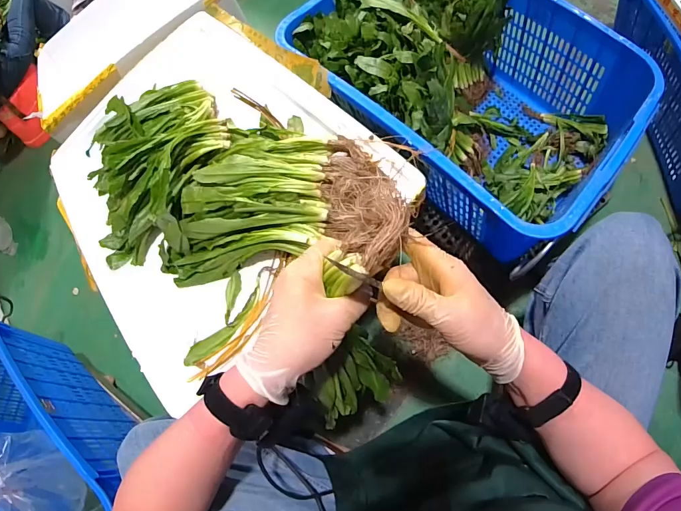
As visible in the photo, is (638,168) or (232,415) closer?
(232,415)

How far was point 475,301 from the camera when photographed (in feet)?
0.976

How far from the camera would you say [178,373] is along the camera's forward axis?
50.5 cm

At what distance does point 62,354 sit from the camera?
0.785 m

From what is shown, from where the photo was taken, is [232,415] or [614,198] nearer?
[232,415]

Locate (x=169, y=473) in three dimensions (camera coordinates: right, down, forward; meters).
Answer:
(-0.139, 0.183, 0.281)

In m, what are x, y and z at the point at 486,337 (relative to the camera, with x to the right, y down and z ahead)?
(0.111, 0.064, 0.294)

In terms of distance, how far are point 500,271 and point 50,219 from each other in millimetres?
1345

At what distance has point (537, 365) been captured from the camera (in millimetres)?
301

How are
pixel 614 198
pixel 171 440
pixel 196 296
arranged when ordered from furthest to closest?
pixel 614 198 → pixel 196 296 → pixel 171 440

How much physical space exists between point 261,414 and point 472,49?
2.546 ft

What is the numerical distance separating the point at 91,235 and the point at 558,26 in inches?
36.09

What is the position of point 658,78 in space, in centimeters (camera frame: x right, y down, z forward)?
(53.1, -27.4, 47.4)

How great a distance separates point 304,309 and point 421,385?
1.701 ft

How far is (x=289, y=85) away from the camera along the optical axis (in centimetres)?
58.4

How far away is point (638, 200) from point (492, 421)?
711 mm

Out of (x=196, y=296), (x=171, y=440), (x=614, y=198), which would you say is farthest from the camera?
(x=614, y=198)

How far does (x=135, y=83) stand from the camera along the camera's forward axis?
685mm

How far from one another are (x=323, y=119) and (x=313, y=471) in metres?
0.481

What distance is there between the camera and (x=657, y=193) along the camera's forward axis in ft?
2.409

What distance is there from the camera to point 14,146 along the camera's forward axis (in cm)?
131.6

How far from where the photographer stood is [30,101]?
106.3 cm
